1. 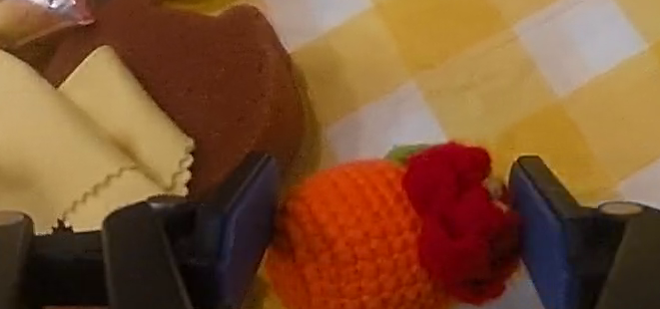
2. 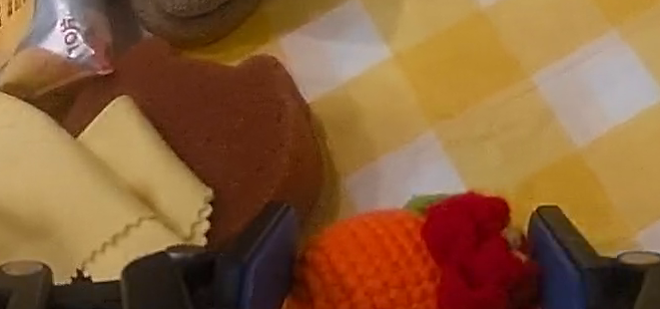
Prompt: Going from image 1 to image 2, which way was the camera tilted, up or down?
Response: up

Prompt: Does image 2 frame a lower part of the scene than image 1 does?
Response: no

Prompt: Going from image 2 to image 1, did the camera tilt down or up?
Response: down

